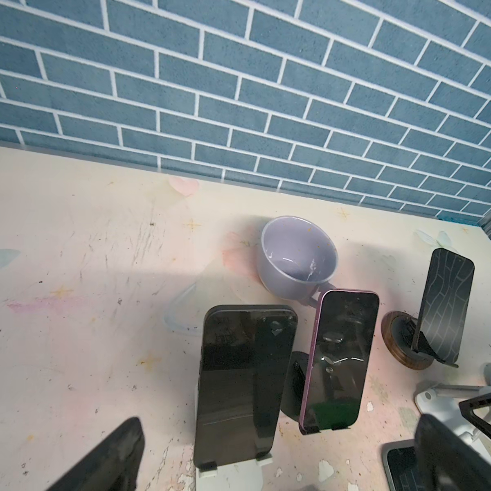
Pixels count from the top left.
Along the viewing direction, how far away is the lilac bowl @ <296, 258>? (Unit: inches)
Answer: Approx. 17.9 inches
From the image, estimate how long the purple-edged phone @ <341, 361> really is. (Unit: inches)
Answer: Approx. 5.7 inches
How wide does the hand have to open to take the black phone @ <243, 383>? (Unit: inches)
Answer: Approx. 2.8 inches
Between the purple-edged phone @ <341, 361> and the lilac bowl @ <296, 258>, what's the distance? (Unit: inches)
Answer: Approx. 7.8 inches
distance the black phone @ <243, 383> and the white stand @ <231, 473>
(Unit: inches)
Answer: Approx. 5.0 inches
